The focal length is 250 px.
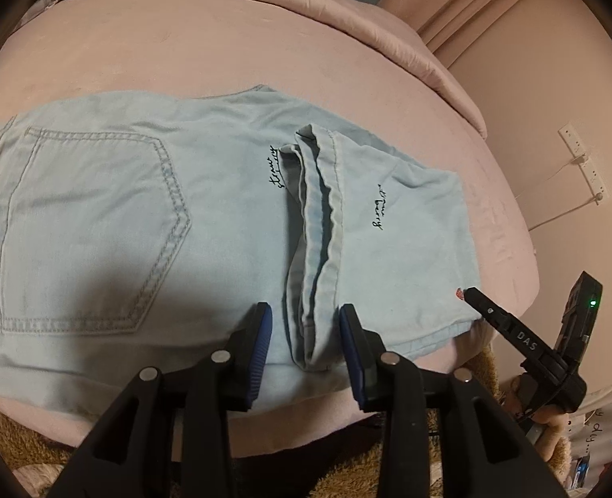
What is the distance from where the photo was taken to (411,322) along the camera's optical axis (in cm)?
14.8

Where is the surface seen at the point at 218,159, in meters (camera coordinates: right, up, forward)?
(-0.049, 0.051, 0.127)

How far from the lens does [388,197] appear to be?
18.2cm

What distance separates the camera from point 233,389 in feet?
0.216

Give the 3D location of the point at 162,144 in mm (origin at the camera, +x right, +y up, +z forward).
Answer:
(-78, 57, 109)

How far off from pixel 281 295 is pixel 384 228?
0.090m

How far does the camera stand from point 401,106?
0.345 meters

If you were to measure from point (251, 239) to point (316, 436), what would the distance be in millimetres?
114

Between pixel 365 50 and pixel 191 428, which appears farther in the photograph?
pixel 365 50

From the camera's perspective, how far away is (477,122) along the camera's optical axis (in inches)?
25.87

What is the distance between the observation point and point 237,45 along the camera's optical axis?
21.1cm

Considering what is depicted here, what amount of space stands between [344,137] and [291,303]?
0.121m

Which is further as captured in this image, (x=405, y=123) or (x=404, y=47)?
(x=404, y=47)

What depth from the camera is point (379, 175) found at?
0.178 meters

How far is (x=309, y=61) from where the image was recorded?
0.265m

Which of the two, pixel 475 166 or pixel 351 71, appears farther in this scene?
pixel 475 166

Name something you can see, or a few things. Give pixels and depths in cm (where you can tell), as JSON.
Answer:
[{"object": "pale fabric", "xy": [594, 428]}, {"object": "pants", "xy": [226, 212], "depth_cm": 12.2}, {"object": "doubled hems", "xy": [319, 244], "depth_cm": 12.7}]

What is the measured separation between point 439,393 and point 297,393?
0.071 meters
